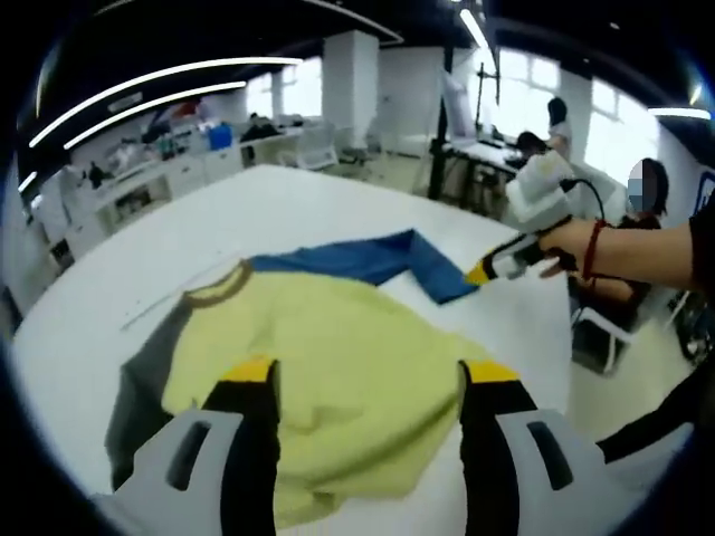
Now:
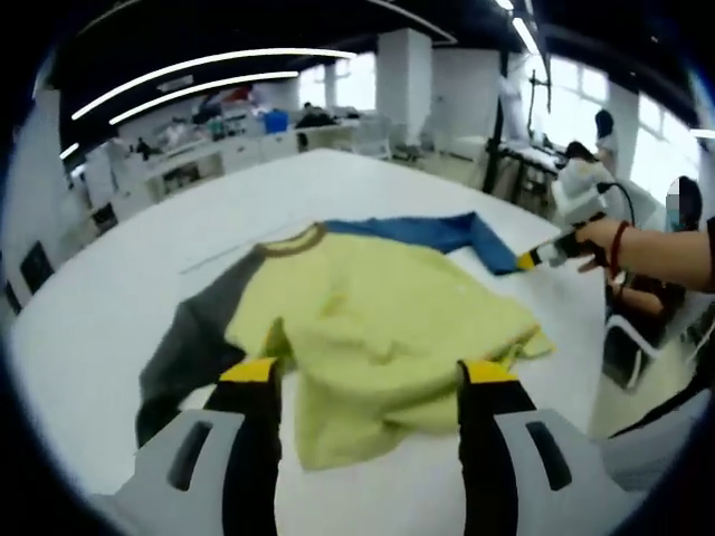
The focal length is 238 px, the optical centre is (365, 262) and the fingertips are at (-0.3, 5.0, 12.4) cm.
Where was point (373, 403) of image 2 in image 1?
[301, 477]
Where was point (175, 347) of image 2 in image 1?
[125, 414]
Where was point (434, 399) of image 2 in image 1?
[369, 465]
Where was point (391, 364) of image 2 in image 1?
[316, 433]
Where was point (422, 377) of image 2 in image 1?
[356, 441]
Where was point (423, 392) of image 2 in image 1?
[359, 458]
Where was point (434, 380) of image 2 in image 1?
[369, 443]
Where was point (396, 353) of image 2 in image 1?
[321, 420]
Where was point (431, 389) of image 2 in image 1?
[367, 453]
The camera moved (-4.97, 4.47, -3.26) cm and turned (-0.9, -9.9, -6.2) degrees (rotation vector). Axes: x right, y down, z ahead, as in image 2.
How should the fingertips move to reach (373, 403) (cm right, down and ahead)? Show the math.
Match in image 1: (301, 477)
Lens distortion: too large to triangulate
Depth by eye ≈ 16.5 cm
Right of the camera ≈ 0.6 cm
Down from the camera ≈ 11.2 cm
Offset = (right, down, depth) − fingertips = (0.6, 11.2, 16.5) − (-0.3, 5.0, 12.4) = (0.9, 6.2, 4.1) cm
Between the fingers? no
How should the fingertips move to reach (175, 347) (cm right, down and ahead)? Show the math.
Match in image 1: (125, 414)
Lens distortion: too large to triangulate
Depth by eye ≈ 18.9 cm
Right of the camera ≈ -21.2 cm
Down from the camera ≈ 9.6 cm
Offset = (right, down, depth) − fingertips = (-21.2, 9.6, 18.9) − (-0.3, 5.0, 12.4) = (-20.9, 4.6, 6.5) cm
Between the fingers? no
